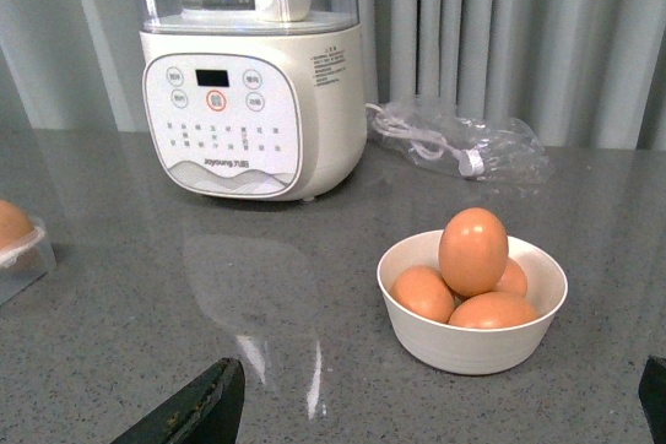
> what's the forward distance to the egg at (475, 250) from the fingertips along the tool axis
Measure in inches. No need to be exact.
7 in in the pointing direction.
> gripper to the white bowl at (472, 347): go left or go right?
I'd say right.
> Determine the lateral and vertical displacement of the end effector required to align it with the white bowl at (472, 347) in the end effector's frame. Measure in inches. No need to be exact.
Shift 1 in right and 4 in down.
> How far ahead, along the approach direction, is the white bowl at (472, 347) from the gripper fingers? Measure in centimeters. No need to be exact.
Close to 14 cm.
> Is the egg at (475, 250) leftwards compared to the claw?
No
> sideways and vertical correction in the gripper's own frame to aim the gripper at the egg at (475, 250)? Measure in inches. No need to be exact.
Shift 2 in right and 3 in down.
